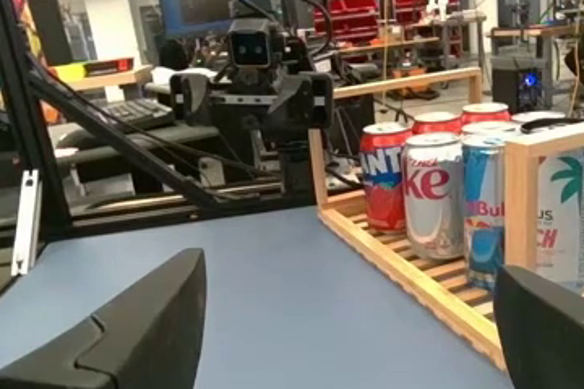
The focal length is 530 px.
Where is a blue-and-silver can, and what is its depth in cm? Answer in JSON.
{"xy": [490, 216], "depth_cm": 44.0}
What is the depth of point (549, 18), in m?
4.940
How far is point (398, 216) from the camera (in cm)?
61.3
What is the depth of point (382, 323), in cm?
44.7
